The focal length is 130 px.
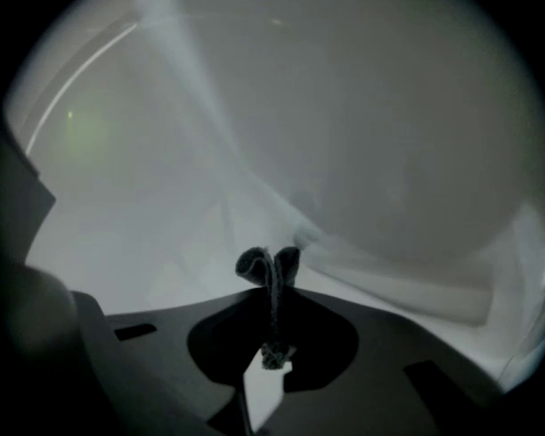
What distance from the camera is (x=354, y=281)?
13.5 centimetres

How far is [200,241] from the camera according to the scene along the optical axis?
0.482 ft

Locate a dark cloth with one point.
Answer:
(266,263)

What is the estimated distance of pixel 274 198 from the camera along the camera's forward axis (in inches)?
6.21

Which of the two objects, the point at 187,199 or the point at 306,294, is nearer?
the point at 306,294

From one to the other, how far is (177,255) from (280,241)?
0.410 ft

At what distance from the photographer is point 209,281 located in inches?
5.40

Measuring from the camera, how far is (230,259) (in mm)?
143

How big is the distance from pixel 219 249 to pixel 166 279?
84 mm

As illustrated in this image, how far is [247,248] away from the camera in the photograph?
145 millimetres

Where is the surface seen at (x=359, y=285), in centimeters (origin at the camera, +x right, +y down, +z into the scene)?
(10.4, 8.1, 13.3)

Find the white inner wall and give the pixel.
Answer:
(349, 154)

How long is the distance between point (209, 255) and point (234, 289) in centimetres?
4.7

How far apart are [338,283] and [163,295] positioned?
218 mm

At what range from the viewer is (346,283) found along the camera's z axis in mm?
136

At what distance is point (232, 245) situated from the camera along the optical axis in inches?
5.75

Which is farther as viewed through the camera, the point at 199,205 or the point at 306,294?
the point at 199,205

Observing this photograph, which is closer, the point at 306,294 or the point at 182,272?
the point at 306,294

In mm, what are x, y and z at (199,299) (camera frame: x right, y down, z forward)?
(-86, 94, 132)
